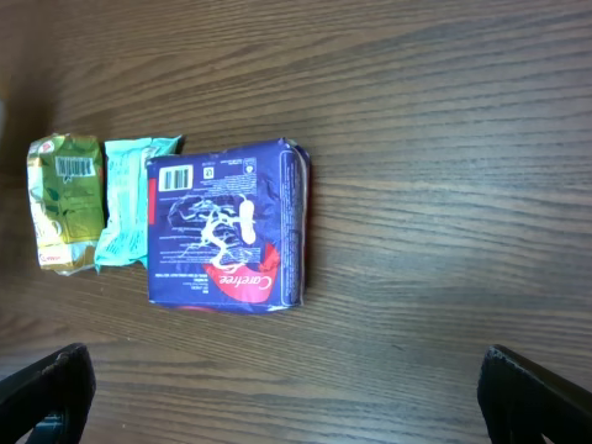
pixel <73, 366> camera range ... 86 mm
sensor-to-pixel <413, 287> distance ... 297 mm
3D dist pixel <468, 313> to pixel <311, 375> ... 128 mm
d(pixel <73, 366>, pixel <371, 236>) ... 249 mm
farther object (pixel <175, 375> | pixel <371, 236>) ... pixel <175, 375>
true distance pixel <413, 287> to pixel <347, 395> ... 98 mm
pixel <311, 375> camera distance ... 320 mm
